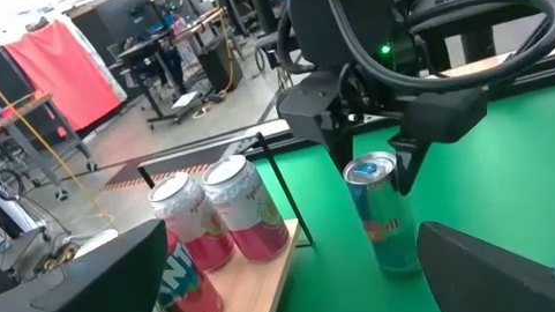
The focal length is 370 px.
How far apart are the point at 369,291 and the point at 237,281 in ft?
0.499

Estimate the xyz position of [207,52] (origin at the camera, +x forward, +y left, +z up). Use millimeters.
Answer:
(4234, 799, 1165)

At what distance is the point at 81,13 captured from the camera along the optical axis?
15.282 feet

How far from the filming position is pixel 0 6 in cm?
416.0

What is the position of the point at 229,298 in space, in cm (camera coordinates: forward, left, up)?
(41.9, 5.6, -16.3)

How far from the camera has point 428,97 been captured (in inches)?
10.80

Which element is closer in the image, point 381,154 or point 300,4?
point 300,4

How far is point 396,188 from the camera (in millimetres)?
353

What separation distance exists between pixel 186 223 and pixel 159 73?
4.427 metres

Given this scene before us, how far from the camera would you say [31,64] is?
437.8 centimetres

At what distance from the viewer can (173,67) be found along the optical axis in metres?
4.515

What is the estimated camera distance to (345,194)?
1.864ft

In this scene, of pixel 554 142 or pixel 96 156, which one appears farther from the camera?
pixel 96 156

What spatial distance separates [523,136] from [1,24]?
5288 millimetres

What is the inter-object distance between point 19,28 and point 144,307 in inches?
213.19

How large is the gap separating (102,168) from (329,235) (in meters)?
4.073

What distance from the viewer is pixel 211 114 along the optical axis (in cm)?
392.2

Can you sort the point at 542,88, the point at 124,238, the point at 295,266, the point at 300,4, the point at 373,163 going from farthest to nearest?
the point at 542,88
the point at 295,266
the point at 373,163
the point at 300,4
the point at 124,238

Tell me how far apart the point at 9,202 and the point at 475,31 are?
3538mm

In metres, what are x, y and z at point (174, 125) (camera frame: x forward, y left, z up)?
(4.174, 1.159, 0.343)

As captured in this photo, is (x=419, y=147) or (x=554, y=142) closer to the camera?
(x=419, y=147)

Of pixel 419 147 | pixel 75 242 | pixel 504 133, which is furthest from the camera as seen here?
pixel 75 242

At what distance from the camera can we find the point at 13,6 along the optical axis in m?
4.256
